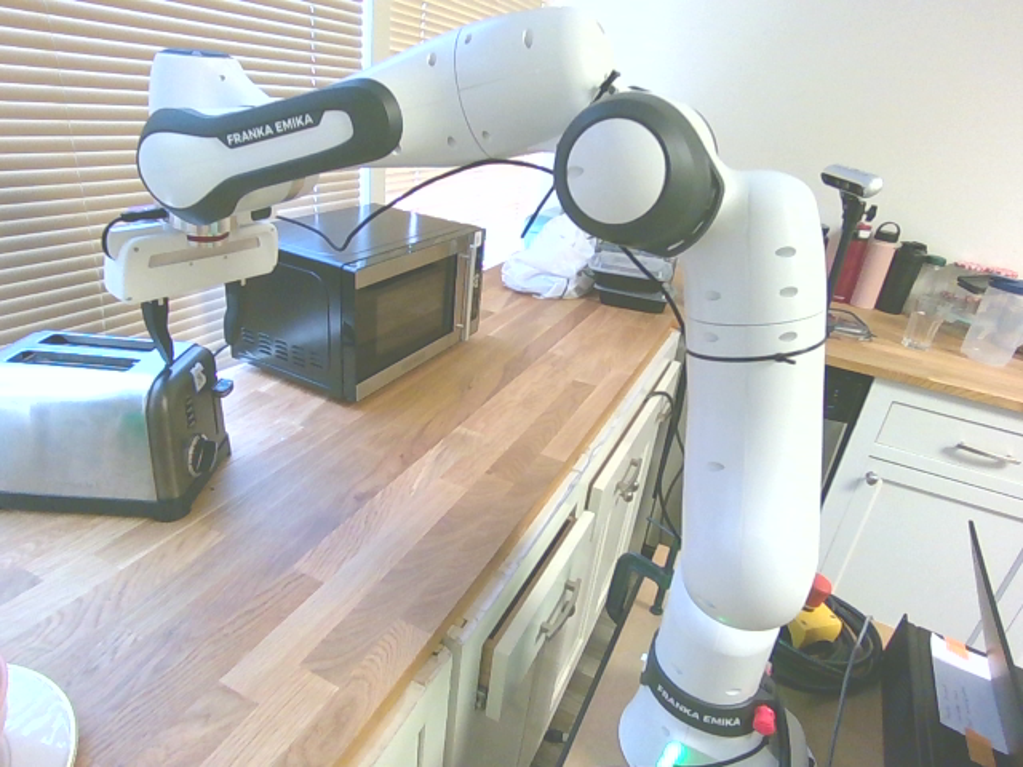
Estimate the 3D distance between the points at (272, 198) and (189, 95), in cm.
12.3
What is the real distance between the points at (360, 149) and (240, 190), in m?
0.12
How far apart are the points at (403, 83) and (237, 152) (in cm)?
15.2
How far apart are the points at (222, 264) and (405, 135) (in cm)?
36.1
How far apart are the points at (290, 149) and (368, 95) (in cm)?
8.1
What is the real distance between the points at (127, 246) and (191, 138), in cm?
18.5
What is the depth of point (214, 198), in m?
0.55
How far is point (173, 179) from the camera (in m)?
0.54
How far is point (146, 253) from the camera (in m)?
0.67
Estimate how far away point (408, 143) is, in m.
0.52
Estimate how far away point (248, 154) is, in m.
0.52
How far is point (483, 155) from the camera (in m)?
0.54
